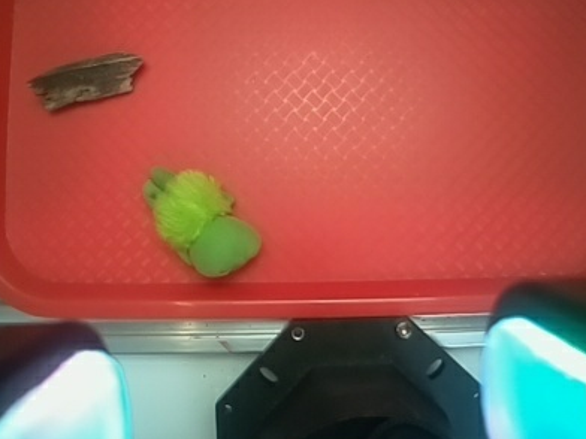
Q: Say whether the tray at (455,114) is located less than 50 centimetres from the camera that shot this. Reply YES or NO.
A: YES
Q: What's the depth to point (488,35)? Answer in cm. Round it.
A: about 31 centimetres
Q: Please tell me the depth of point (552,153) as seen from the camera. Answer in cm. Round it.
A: about 30 centimetres
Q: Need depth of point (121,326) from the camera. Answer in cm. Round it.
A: about 31 centimetres
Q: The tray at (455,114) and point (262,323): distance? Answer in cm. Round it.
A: about 18 centimetres
